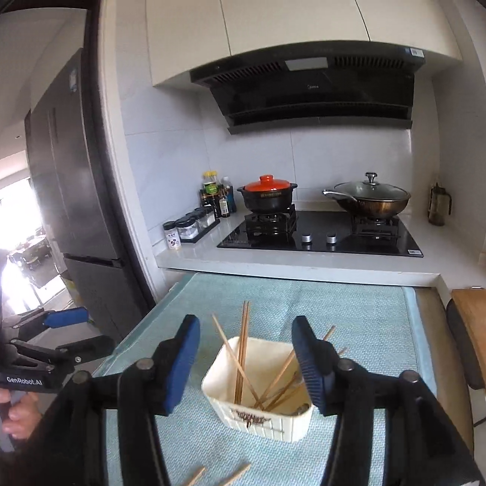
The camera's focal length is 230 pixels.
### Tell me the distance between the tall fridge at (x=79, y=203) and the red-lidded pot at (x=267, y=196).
35.3 inches

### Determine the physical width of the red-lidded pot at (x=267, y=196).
8.5 inches

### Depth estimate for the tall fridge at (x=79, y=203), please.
34.7 inches

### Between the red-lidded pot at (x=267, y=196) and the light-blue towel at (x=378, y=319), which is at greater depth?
the red-lidded pot

